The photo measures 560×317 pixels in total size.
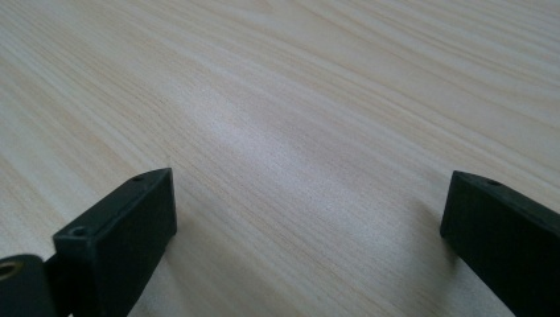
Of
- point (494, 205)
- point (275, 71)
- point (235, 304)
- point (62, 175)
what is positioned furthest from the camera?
point (275, 71)

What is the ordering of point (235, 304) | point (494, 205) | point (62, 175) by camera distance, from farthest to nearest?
point (62, 175)
point (235, 304)
point (494, 205)

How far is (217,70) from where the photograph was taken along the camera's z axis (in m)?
0.132

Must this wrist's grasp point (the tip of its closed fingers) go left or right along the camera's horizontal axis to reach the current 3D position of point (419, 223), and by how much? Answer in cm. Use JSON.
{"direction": "right", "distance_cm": 3.9}

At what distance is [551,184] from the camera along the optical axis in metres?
0.105

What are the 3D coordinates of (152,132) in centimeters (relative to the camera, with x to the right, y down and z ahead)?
(-5.2, -1.0, 11.7)

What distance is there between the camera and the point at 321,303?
0.088 meters

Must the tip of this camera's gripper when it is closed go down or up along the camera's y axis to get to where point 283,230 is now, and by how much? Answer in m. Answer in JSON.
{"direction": "down", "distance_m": 0.018}

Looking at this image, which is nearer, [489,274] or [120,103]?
[489,274]

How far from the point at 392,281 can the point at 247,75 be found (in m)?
0.100

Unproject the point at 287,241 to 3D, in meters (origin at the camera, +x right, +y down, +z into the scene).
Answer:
(0.003, 0.028, 0.097)

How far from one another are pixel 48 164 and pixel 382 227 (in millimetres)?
127

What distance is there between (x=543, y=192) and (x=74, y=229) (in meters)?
0.143

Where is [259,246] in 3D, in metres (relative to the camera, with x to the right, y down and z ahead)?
(-0.007, 0.029, 0.096)

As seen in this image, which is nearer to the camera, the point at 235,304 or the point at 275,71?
the point at 235,304

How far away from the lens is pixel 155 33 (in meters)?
0.143

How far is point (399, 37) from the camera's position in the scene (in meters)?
0.141

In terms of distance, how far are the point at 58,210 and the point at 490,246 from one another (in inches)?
5.24

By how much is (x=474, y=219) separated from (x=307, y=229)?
49mm

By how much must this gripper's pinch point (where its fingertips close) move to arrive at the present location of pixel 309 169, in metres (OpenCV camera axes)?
(0.003, -0.002, -0.004)

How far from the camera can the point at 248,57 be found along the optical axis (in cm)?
13.5

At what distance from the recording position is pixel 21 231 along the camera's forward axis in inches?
3.87

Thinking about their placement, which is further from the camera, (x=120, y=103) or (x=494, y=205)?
(x=120, y=103)

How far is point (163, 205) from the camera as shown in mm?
76

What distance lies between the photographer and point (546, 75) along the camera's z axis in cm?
12.9

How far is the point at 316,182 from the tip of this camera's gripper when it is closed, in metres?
0.008

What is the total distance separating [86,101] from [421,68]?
15.1cm
